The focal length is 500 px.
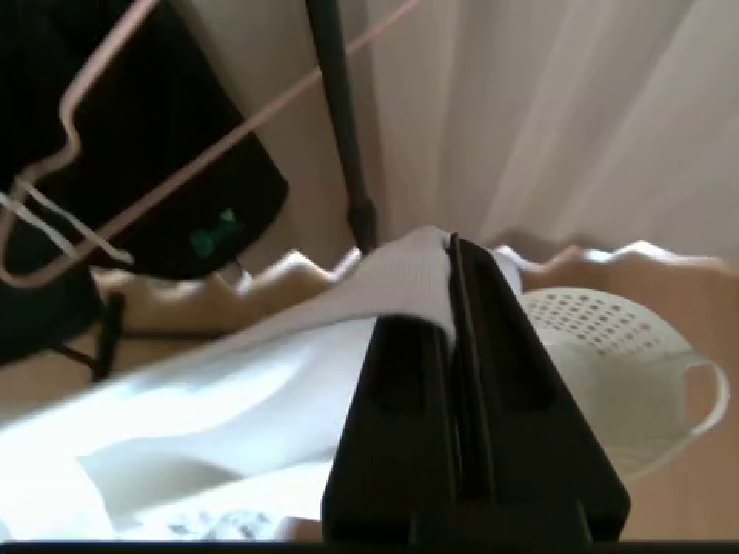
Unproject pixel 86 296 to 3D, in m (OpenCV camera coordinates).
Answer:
(-0.391, 0.027, 0.727)

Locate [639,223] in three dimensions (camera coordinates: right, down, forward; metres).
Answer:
(0.631, -0.124, 1.130)

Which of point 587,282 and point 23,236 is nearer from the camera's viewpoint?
point 23,236

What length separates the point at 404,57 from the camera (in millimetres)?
683

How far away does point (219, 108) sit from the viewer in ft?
2.079

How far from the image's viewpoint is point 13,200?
0.480 meters

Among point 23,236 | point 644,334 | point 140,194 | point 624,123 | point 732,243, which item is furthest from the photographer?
point 732,243

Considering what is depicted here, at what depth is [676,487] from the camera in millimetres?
1160

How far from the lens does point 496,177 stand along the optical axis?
950 mm

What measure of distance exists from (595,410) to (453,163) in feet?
2.297

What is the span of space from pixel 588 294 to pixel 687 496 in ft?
1.919

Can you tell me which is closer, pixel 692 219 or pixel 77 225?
pixel 77 225

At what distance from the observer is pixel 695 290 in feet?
4.374

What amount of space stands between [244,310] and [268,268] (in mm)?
135

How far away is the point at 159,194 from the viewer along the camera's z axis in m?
0.634

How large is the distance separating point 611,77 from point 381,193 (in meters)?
0.442

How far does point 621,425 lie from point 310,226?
2.744 ft

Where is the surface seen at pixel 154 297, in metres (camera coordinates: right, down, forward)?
(-0.593, 0.058, 1.446)

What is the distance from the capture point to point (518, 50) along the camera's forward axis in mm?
672

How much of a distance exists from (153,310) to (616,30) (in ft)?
4.219

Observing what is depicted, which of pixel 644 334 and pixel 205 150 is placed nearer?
pixel 205 150

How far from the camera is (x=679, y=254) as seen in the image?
129.1 cm

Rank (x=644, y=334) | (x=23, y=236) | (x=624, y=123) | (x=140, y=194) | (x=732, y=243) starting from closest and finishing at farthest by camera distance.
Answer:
1. (x=23, y=236)
2. (x=140, y=194)
3. (x=624, y=123)
4. (x=644, y=334)
5. (x=732, y=243)
